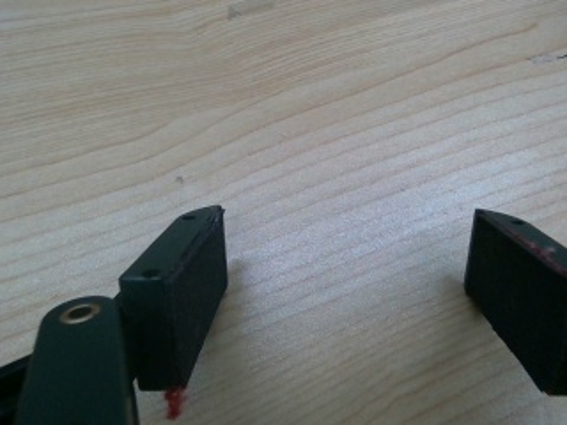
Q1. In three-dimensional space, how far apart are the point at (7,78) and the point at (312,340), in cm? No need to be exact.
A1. 15

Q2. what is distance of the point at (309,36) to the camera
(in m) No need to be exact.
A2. 0.16

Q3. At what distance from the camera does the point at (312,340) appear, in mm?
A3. 102

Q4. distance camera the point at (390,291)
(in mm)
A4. 107

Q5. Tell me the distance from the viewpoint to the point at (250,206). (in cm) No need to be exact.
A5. 12

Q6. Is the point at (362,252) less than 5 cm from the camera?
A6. No

